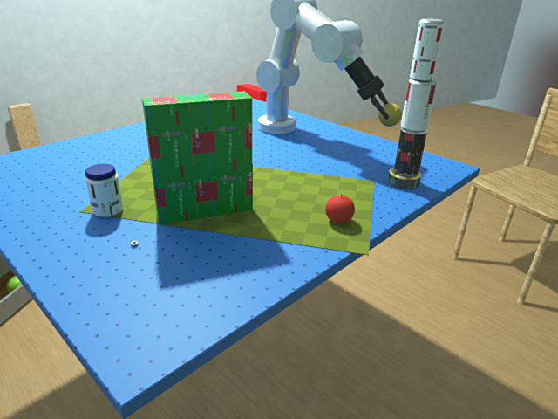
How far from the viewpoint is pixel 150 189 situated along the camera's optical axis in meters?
1.106

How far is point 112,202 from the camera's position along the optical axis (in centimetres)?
96.5

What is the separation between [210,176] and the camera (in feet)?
3.103

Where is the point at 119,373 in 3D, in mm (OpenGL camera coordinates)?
(-227, -233, -613)

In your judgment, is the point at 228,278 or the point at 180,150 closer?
the point at 228,278

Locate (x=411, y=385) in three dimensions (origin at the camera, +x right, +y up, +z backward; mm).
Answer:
(481, -640, -1567)

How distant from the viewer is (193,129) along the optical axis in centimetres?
88.3

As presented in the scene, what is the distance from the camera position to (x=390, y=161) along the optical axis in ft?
4.327

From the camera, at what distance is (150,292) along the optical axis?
0.763 meters

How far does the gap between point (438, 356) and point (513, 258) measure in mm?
914

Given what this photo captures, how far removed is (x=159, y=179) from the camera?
35.70 inches

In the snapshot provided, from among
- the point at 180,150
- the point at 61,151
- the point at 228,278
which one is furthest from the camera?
the point at 61,151

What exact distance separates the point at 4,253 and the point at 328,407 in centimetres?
111.9

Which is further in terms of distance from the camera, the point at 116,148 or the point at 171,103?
the point at 116,148

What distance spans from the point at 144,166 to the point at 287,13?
62.1cm

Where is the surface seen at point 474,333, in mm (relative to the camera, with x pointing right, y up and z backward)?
(820, -517, -1802)

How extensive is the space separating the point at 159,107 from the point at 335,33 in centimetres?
56.2

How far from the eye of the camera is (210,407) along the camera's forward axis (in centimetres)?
146.8

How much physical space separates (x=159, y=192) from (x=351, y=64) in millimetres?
655

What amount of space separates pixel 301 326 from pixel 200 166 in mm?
1092

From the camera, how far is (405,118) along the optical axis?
1077 mm

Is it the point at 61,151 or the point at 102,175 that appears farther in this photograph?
the point at 61,151

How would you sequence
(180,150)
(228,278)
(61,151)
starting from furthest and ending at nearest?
1. (61,151)
2. (180,150)
3. (228,278)
